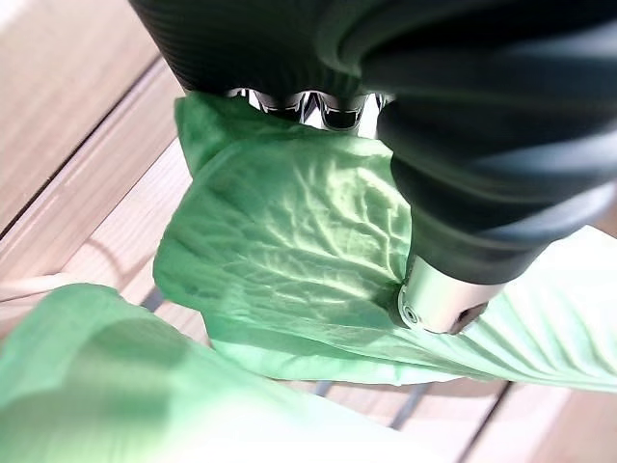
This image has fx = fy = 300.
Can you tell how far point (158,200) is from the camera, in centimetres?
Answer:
22.7
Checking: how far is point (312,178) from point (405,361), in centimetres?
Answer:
8.2
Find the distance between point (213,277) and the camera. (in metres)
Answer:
0.108
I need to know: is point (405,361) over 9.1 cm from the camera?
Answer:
yes
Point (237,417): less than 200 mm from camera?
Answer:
yes
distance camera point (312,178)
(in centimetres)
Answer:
10.9
